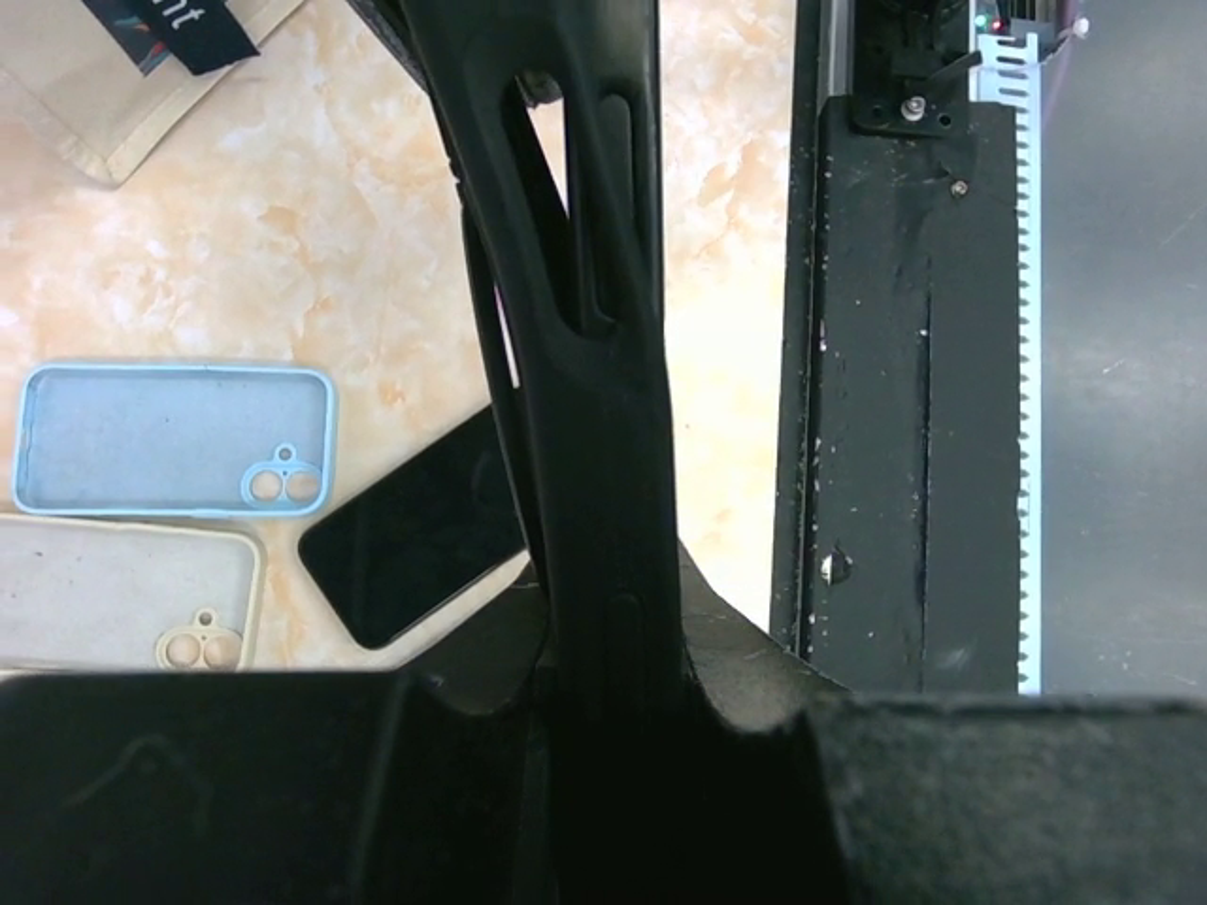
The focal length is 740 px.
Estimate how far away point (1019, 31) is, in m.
0.44
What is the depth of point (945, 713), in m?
0.03
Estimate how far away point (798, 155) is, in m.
0.42
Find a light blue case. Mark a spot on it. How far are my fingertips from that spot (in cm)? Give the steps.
Where the fingertips would meet: pixel (617, 548), depth ≈ 14.9 cm
Light blue case: pixel (202, 442), depth ≈ 37.1 cm
Ahead = object depth - fingertip depth = 37.1 - 14.9 = 22.2 cm
Right of the fingertips ≈ -20.9 cm
Down from the fingertips ≈ -2.5 cm
Total distance = √(ahead² + right² + down²) = √(22.2² + (-20.9)² + (-2.5)²) = 30.6 cm
